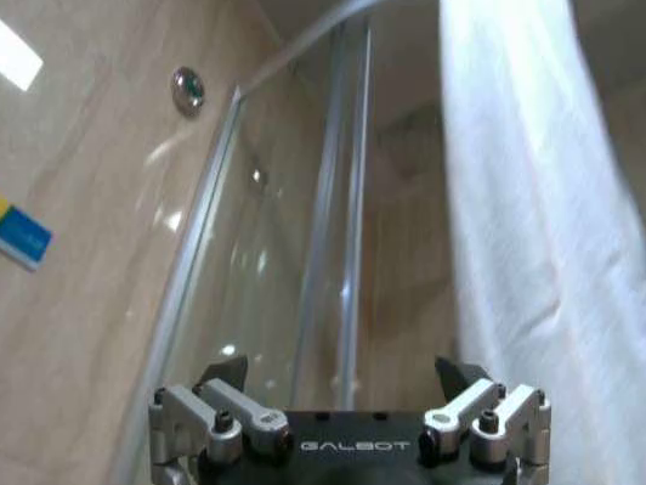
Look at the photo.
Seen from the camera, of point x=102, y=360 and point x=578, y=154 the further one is point x=102, y=360.
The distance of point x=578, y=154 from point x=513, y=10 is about 30.4 cm.
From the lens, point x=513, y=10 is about 73.2 cm away.
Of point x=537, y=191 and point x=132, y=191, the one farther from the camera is point x=132, y=191.
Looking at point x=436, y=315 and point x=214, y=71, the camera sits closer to point x=214, y=71.
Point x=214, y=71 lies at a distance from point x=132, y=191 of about 41.6 cm.
